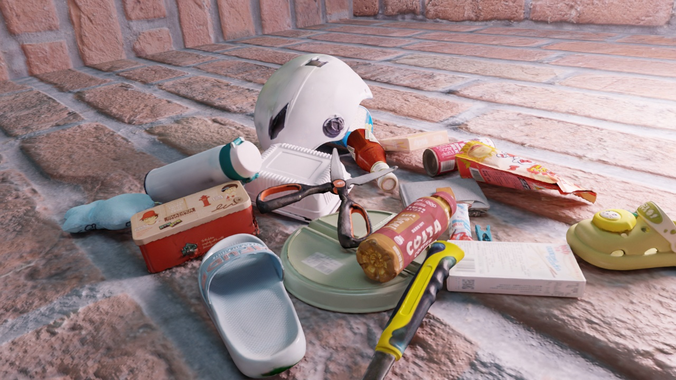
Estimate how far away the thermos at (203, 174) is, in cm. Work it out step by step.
Opposite edges: (148, 195), (260, 153)
Real size across the line of sight ≈ 19.9 cm
Apparent size = √((260 − 148)² + (195 − 153)²) = 120 px
Focal length ≈ 480 px
Depth = focal length × real size / apparent size = 480 × 19.9 / 120 = 79.6 cm
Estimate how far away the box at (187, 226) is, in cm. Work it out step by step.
Opposite edges: (135, 244), (251, 201)
Real size across the line of sight ≈ 18.3 cm
Apparent size = √((251 − 135)² + (244 − 201)²) = 124 px
Depth = focal length × real size / apparent size = 480 × 18.3 / 124 = 70.8 cm
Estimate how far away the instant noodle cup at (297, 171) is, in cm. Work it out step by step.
Opposite edges: (248, 194), (337, 195)
Real size across the line of sight ≈ 15.1 cm
Apparent size = √((337 − 248)² + (195 − 194)²) = 89 px
Depth = focal length × real size / apparent size = 480 × 15.1 / 89 = 81.4 cm
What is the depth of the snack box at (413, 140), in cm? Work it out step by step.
Opposite edges: (382, 146), (448, 137)
Real size across the line of sight ≈ 13.4 cm
Apparent size = √((448 − 382)² + (146 − 137)²) = 67 px
Depth = focal length × real size / apparent size = 480 × 13.4 / 67 = 96.0 cm
